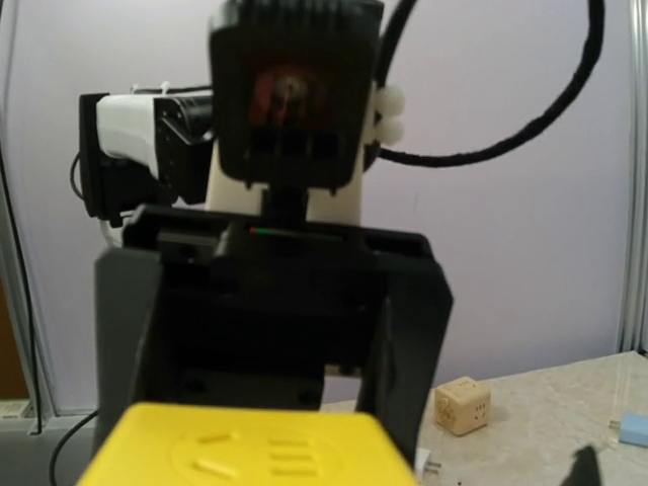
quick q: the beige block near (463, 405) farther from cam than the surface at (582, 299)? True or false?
False.

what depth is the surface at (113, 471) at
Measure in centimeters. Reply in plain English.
The distance from the camera to the surface at (113, 471) is 7.6 cm.

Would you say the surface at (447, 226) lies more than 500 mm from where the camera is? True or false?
True.

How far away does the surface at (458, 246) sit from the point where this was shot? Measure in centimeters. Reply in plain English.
The surface at (458, 246) has a depth from the camera of 79.9 cm.

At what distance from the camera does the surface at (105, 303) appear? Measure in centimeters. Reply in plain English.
From the viewpoint of this photo, the surface at (105, 303) is 12.9 cm away.

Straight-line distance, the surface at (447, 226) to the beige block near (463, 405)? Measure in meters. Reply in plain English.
The estimated distance from the beige block near (463, 405) to the surface at (447, 226) is 0.278 m.

